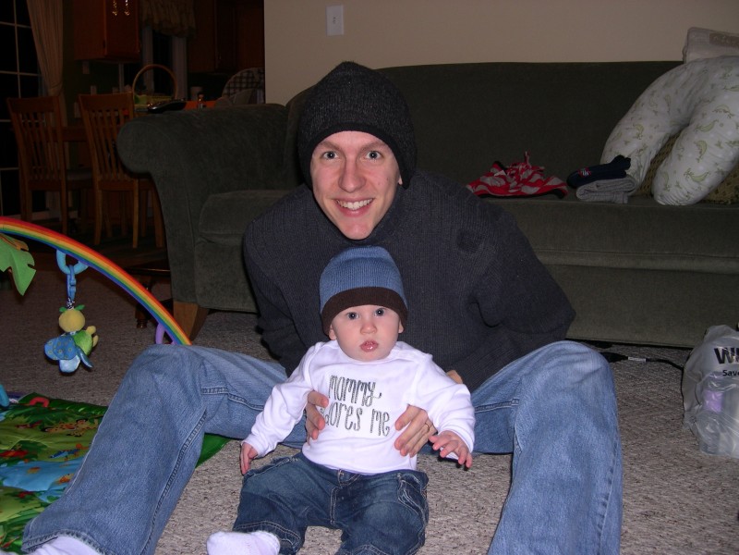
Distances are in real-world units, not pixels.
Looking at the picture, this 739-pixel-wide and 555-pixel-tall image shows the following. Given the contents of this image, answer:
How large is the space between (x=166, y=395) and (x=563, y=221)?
4.34ft

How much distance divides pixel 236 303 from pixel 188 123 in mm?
664

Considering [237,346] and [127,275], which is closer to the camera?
[127,275]

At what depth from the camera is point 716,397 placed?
5.47ft

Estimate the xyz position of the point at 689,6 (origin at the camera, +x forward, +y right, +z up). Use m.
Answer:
(2.88, 1.34, 1.14)

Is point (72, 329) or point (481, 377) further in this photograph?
point (72, 329)

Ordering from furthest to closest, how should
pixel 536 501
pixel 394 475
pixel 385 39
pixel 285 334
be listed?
1. pixel 385 39
2. pixel 285 334
3. pixel 394 475
4. pixel 536 501

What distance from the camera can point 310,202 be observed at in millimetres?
1332

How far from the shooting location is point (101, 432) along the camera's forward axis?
110cm

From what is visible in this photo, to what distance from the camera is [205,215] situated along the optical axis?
2.34 m

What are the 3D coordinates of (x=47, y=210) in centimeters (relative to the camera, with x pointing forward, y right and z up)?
(650, -305, 63)

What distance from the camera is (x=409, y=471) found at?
1.17m

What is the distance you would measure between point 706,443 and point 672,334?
48 centimetres

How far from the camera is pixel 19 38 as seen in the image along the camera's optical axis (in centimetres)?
629

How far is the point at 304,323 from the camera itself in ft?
4.44

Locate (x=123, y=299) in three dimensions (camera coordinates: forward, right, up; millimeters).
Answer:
(3270, -1173, -103)

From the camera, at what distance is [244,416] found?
1332 mm

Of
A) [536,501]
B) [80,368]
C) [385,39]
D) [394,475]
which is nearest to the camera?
[536,501]

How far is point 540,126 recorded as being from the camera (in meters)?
2.80

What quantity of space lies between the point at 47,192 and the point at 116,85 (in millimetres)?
1609

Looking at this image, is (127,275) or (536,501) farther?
(127,275)

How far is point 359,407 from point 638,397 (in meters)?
1.15

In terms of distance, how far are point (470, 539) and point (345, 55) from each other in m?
2.70
